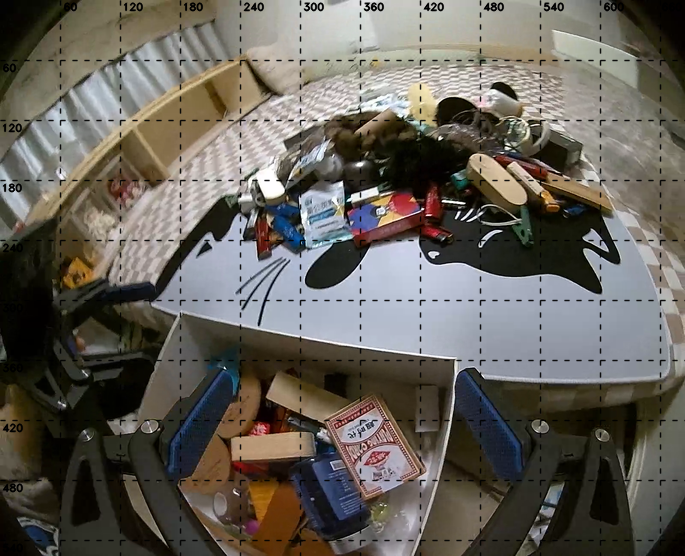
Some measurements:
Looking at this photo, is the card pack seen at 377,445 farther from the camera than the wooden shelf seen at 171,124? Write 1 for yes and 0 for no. 0
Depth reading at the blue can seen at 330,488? ~16.8 cm
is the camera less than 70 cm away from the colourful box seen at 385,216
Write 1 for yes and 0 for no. 1
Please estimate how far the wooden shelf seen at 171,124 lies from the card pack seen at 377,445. ~135.0 cm
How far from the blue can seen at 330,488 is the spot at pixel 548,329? ~23.3 cm
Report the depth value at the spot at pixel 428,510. ~11.5 cm
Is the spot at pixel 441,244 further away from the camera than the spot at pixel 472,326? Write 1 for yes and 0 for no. 1
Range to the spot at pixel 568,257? ~21.8 cm
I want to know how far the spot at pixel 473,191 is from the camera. ~30.2 cm
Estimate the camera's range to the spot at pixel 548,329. ~18.9 cm
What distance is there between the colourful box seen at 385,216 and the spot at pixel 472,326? ~16.4 cm
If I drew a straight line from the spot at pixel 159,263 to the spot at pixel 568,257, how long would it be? ~67.2 cm
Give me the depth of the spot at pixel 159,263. ~44.3 cm
